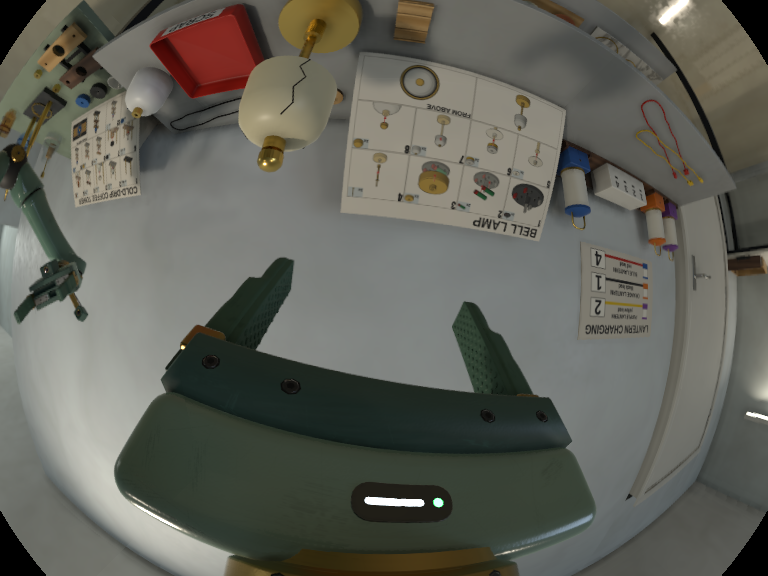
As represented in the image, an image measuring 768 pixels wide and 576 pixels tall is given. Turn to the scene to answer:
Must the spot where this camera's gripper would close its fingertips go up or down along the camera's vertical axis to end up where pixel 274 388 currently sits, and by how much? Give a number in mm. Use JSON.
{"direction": "down", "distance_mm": 18}

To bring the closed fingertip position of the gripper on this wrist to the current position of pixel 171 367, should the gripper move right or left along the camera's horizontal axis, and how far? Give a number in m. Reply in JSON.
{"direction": "left", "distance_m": 0.046}

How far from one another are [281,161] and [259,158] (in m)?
0.02

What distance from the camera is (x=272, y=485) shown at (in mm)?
34

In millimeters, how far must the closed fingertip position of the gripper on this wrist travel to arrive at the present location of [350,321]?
385

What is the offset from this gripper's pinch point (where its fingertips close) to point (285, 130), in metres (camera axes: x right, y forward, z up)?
(-0.092, 0.063, 0.157)

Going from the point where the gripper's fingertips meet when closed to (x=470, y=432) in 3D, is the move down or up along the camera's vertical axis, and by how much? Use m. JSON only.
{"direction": "down", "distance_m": 0.031}

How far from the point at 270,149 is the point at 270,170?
0.02 metres

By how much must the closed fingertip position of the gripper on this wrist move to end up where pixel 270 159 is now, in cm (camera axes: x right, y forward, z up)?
(-10.5, 6.6, 12.7)

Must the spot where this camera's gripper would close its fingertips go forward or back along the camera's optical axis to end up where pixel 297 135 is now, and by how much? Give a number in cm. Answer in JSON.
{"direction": "forward", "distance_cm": 7.5}

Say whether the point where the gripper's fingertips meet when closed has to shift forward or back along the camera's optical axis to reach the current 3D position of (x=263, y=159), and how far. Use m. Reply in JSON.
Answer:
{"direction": "forward", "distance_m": 0.065}

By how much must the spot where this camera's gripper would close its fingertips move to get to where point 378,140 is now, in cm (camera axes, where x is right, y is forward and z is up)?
(-0.6, 25.6, 25.5)

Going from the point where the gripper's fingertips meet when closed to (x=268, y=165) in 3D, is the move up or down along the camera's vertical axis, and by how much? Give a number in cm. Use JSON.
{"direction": "up", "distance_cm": 12.2}

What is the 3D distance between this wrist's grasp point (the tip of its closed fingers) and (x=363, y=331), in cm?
38.6

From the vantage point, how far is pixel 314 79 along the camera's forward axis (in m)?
0.20

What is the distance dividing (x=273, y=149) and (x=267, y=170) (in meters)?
0.02

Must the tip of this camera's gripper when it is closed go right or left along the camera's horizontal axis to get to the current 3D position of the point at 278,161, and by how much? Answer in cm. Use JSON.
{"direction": "left", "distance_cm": 9.9}

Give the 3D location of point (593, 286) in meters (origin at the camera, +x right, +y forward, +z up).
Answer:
(0.566, 0.569, 0.004)

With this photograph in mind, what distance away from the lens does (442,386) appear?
1.750ft

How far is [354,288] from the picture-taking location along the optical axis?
1.739ft
